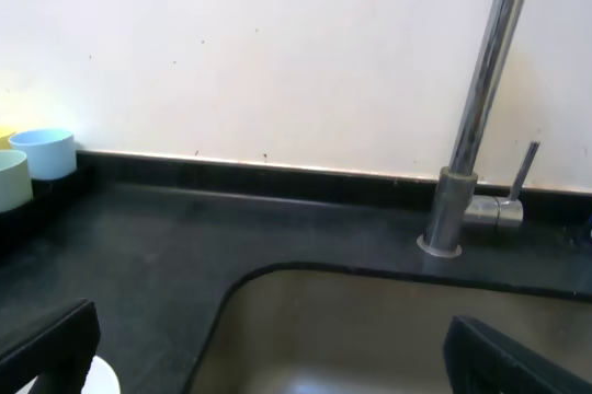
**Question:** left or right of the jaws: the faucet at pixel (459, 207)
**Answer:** Going by the photo, right.

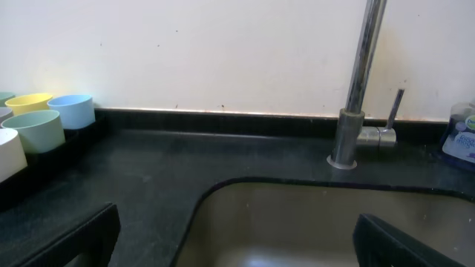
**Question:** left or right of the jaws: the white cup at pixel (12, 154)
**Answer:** Going by the photo, left.

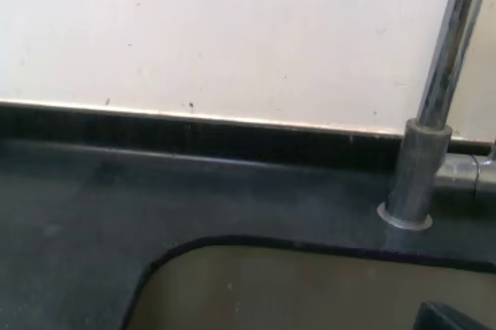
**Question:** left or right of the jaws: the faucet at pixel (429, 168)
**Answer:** Going by the photo, right.

